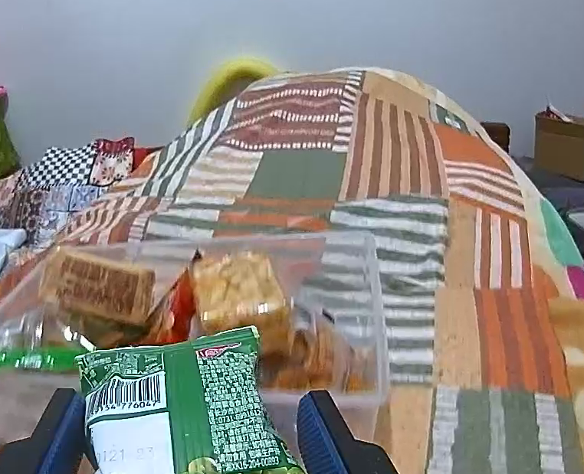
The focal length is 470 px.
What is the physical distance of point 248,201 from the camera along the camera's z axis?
0.53 metres

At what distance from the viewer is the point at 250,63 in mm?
1542

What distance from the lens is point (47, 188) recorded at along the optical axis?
1028 millimetres

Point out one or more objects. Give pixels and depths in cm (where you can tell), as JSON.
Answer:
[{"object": "patchwork striped blanket", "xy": [470, 269], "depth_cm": 44.1}, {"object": "green pea packet", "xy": [195, 430], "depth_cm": 9.2}, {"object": "clear plastic tub", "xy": [363, 308]}]

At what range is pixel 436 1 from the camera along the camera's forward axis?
1.39 m

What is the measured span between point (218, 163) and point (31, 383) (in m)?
0.43

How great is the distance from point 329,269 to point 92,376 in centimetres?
33.3

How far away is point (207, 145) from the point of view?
669 mm

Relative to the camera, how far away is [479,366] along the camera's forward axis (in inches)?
11.60

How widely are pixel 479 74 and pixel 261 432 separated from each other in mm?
1687

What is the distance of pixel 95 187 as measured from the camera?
40.75 inches

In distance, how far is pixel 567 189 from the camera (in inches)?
51.12

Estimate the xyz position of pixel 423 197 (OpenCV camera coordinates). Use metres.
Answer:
(0.142, -0.044, 0.495)

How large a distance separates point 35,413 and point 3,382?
2.9 centimetres

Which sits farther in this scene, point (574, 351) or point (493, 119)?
point (493, 119)

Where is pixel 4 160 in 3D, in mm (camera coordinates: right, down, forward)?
(-1118, -334, 1616)

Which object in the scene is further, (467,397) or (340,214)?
(340,214)

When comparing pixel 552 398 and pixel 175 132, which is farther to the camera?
pixel 175 132
